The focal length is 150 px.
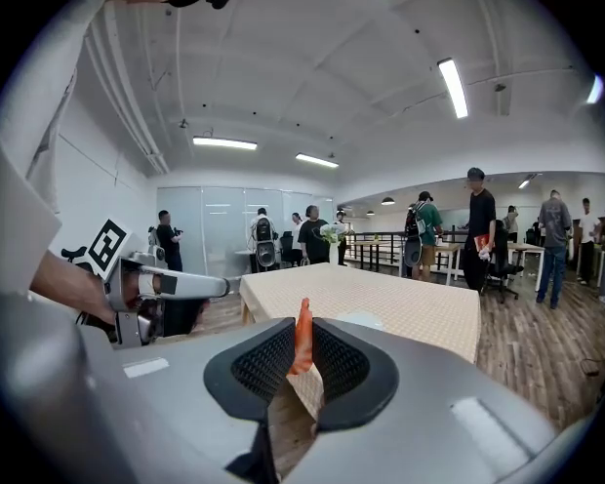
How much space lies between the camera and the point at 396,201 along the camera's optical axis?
556.1cm

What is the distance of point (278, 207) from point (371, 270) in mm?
2960

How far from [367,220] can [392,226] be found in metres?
1.299

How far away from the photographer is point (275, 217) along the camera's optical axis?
4.028 m

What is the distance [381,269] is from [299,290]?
336.1 cm

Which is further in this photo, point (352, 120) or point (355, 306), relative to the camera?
point (352, 120)

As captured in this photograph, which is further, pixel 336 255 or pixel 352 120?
pixel 352 120

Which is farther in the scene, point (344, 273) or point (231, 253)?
point (231, 253)

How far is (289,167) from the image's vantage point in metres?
4.136

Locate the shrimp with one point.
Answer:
(303, 338)

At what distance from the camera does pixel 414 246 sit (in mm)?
1874

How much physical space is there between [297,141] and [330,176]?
1.938m

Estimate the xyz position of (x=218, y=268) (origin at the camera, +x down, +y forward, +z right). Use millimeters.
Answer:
(655, 3294, -2056)

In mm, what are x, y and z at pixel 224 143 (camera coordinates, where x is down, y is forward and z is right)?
(-1811, 2252, -1439)

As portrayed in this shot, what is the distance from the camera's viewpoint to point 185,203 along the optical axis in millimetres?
2846

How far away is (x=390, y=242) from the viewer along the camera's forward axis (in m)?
3.585

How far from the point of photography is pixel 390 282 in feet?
2.463

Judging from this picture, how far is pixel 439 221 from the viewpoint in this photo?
1632 millimetres
